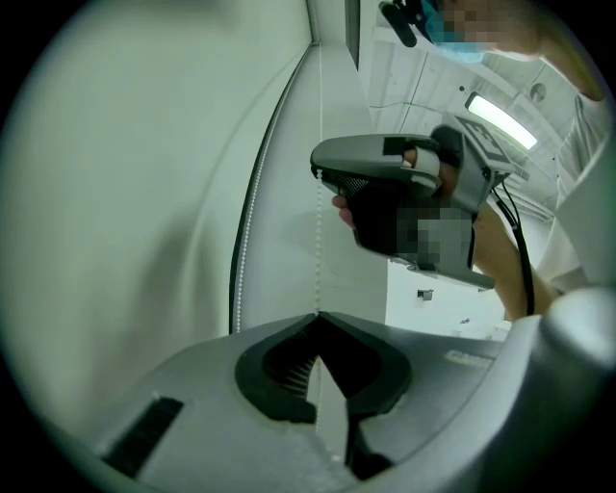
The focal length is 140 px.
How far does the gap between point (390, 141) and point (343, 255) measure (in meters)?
0.154

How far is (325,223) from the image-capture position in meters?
0.220

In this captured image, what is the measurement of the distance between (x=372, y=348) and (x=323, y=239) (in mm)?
167

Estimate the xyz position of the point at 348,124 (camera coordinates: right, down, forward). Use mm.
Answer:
(82, -261, 253)

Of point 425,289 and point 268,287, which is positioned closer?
point 268,287

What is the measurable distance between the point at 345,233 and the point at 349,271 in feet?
0.183

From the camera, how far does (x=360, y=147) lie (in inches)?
3.58

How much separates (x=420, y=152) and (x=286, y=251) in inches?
7.80

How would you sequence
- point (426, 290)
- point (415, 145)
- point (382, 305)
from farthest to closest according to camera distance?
point (426, 290), point (382, 305), point (415, 145)

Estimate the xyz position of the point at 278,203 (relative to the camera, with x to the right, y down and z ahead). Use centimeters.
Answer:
(-5.5, -7.2, 23.8)

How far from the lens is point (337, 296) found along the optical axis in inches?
7.79

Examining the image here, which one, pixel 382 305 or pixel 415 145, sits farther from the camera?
pixel 382 305

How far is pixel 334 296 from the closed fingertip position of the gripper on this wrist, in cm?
9.4

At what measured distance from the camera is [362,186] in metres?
0.118

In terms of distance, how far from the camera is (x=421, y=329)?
53.26 inches

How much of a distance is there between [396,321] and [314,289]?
177.6cm

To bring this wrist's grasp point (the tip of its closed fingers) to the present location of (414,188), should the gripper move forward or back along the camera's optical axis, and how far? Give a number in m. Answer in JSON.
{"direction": "back", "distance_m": 0.020}

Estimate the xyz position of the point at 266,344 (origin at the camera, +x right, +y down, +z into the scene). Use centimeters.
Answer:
(-2.4, 5.3, 6.8)

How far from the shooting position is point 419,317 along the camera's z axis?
1392 millimetres

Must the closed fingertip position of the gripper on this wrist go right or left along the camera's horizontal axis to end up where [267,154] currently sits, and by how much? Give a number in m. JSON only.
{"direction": "left", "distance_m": 0.098}

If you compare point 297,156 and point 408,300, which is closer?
point 297,156

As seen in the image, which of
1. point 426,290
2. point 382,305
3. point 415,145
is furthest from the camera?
point 426,290

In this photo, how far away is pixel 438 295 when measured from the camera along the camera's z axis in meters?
1.386

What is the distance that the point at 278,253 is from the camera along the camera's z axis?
22.2cm

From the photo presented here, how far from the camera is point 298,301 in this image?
20.4cm

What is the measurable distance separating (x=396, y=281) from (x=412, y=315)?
467mm

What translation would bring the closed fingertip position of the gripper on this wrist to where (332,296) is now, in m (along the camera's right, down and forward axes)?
(0.023, 0.018, 0.089)
